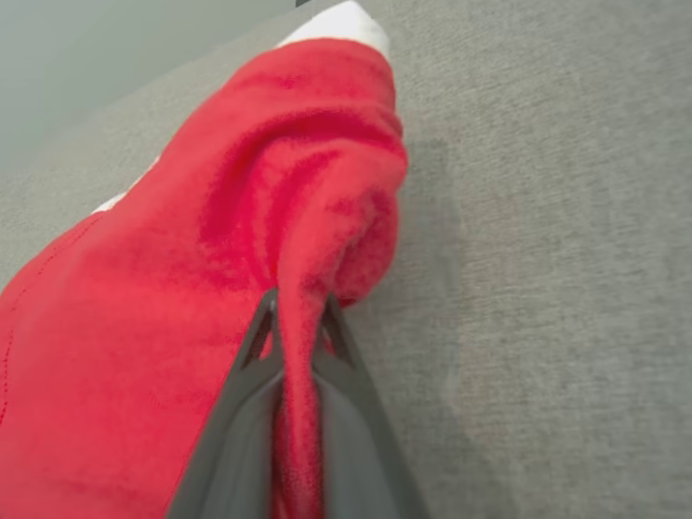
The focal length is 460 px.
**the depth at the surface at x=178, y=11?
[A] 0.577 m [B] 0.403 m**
[A]

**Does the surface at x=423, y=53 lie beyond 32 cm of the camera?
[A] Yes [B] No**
[B]

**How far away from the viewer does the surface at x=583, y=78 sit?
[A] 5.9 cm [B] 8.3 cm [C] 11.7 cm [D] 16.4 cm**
[D]

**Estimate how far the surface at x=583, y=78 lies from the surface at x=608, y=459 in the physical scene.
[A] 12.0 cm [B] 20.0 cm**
[A]

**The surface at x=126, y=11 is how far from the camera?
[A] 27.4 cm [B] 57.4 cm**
[B]

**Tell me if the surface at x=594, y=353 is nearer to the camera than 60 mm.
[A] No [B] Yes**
[A]

